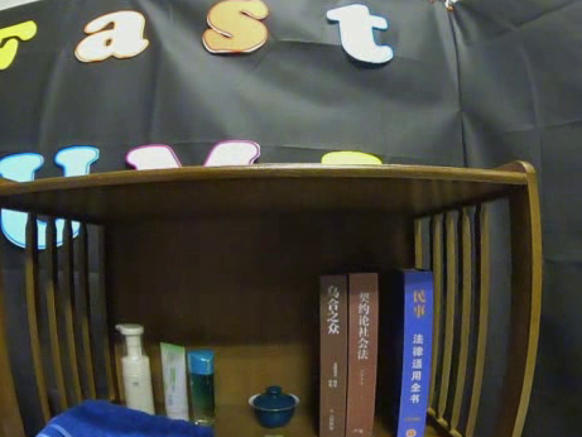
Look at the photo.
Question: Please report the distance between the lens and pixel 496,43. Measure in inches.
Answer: 43.7

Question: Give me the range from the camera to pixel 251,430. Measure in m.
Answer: 0.523

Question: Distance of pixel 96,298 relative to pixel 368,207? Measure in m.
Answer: 0.466

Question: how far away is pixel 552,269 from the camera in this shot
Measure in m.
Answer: 0.848

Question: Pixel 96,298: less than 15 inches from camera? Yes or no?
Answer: no

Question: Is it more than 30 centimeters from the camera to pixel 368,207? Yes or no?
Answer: yes

